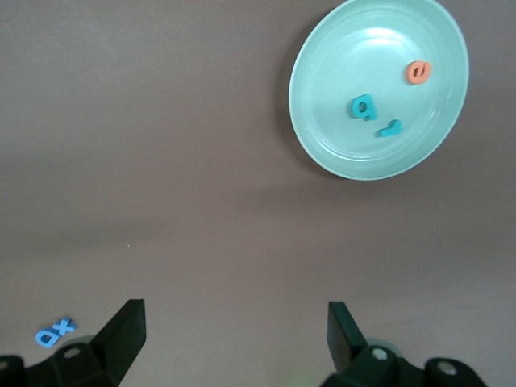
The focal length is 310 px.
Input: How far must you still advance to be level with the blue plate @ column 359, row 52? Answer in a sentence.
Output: Measured along the approach axis, the fingertips are short of the blue plate @ column 359, row 52 by 20.0 cm.
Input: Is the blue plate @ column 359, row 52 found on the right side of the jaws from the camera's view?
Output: yep
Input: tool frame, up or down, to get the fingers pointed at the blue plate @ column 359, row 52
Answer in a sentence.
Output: In the tool frame, the vertical direction toward the blue plate @ column 359, row 52 is up.
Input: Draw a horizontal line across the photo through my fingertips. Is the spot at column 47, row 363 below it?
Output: Yep.
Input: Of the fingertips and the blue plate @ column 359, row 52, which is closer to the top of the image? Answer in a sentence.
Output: The blue plate @ column 359, row 52 is nearer the top of the image than the fingertips.
